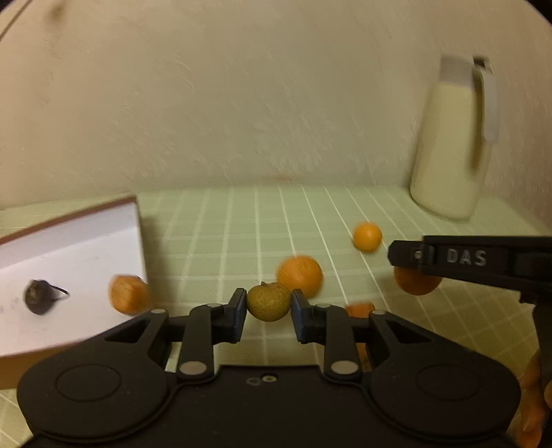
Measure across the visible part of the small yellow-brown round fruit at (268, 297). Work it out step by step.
Actual span ≈ 2.2 cm
Edges: (268, 283), (268, 321)
Span in pixels = 321 - 283 = 38 px
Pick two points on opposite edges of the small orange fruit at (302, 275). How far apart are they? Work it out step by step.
Actual span ≈ 3.9 cm
Edges: (284, 261), (319, 288)
Span in pixels = √((319 - 284)² + (288 - 261)²) = 44 px
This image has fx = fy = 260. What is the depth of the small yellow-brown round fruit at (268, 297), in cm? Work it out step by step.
Distance from the camera = focal length × actual span / span in pixels = 260 × 2.2 / 38 = 15.1 cm
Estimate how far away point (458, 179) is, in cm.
30.7
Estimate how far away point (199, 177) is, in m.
0.424
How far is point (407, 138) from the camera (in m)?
0.405
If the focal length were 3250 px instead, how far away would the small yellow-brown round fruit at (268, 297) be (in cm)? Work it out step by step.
Distance from the camera = focal length × actual span / span in pixels = 3250 × 2.2 / 38 = 188.2 cm
